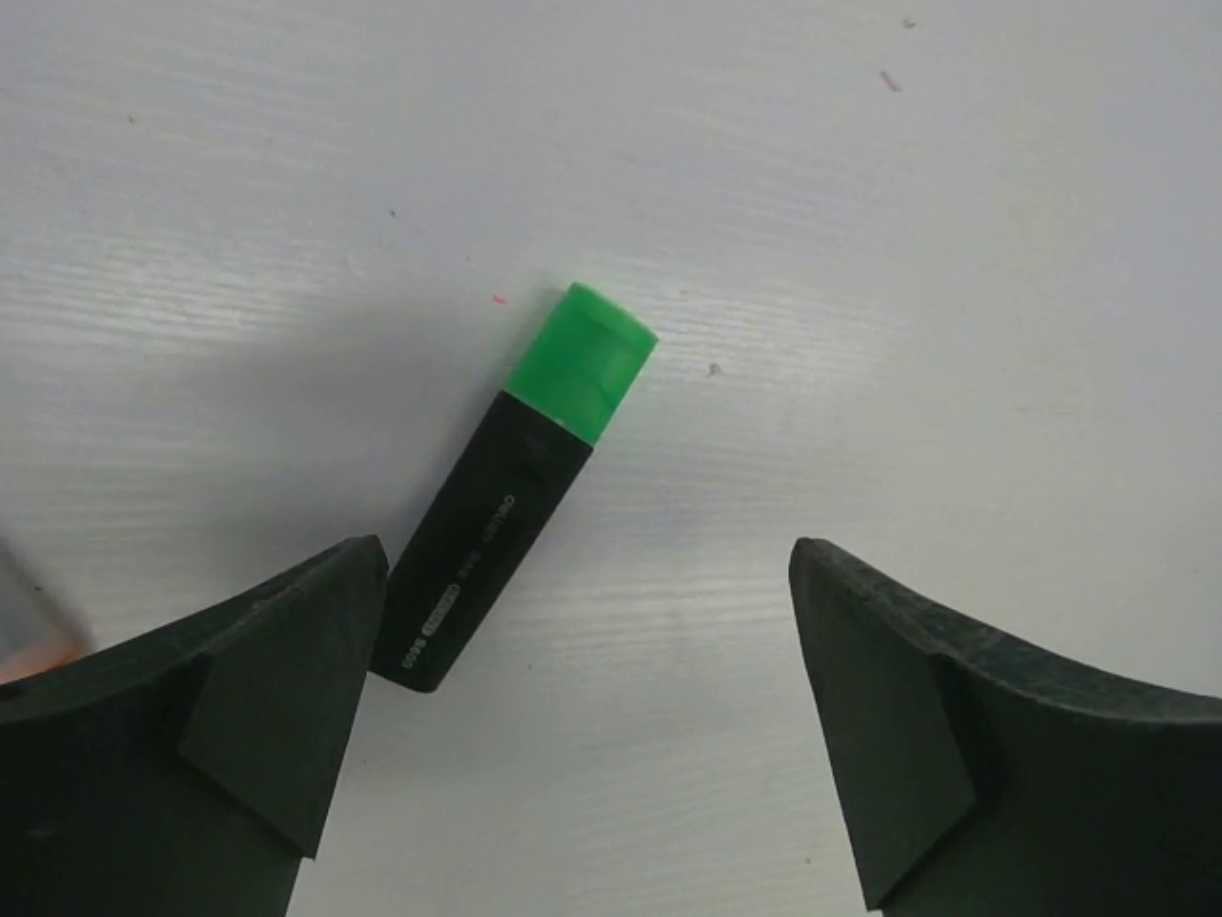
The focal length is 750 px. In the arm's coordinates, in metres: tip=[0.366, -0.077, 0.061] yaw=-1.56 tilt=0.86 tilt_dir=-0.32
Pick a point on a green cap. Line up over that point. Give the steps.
Green cap: pixel (583, 360)
Where the gripper would land: (542, 525)
Offset right in the image ~ 0.010 m
Offset up in the image ~ 0.039 m
Image right, in the arm's axes = (cos(yaw), sin(yaw)) = (cos(-1.56), sin(-1.56)) = (0.011, -1.000)
Image up, in the arm's axes = (-sin(yaw), cos(yaw)) = (1.000, 0.011)
Move = offset right * image right + offset up * image up = 0.010 * (0.011, -1.000) + 0.039 * (1.000, 0.011) = (0.039, -0.010) m
Goal = tip + move = (0.366, -0.077) + (0.039, -0.010) = (0.405, -0.087) m
Distance to move = sqrt(0.039**2 + (-0.010)**2) = 0.040 m
Lined up before moving (within 0.02 m)? 0.040 >= 0.02, so no
